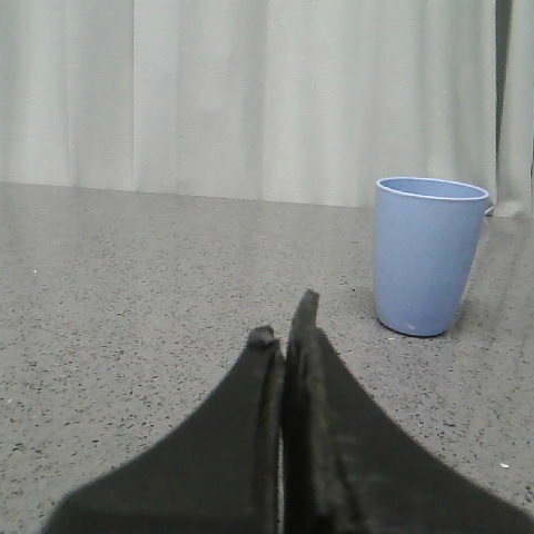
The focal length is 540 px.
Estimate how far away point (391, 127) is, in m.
0.767
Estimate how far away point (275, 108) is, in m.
0.765
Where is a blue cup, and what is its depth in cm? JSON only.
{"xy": [427, 217], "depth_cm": 35.8}
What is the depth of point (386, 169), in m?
0.788
